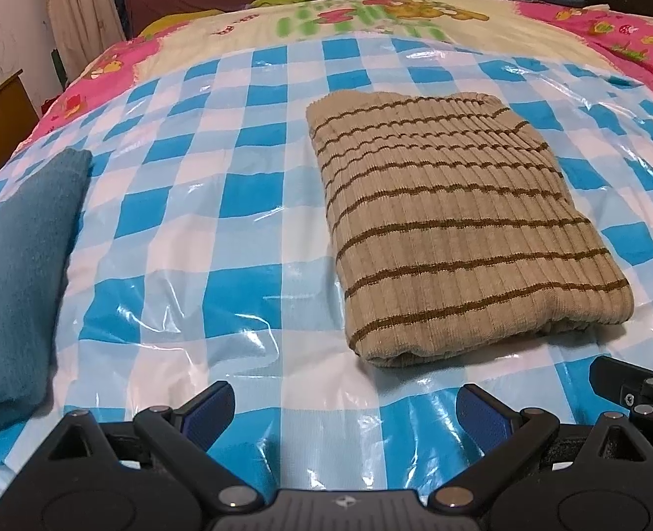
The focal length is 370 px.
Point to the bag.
I can't find the bag in this picture.
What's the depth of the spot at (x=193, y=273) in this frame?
Around 0.261 metres.
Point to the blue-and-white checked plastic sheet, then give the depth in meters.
(x=224, y=234), 0.285 metres
